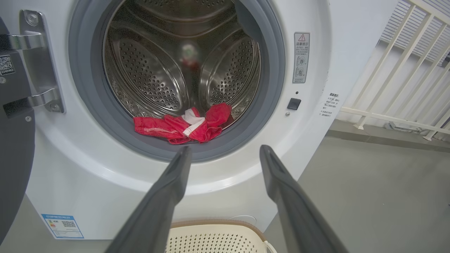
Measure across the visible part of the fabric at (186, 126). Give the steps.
Actual span ~ 19.7 cm
Opposite edges: (140, 133), (227, 120)
Span in the image = sqrt((227 - 140)**2 + (133 - 120)**2) = 88 px
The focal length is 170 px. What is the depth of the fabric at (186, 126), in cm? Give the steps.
Depth = focal length * actual span / span in the image = 170 * 19.7 / 88 = 38.1 cm
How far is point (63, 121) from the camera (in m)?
0.280
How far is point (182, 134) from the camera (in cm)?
39.5
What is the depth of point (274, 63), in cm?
28.9
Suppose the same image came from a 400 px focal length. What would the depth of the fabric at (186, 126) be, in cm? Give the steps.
Depth = focal length * actual span / span in the image = 400 * 19.7 / 88 = 89.5 cm
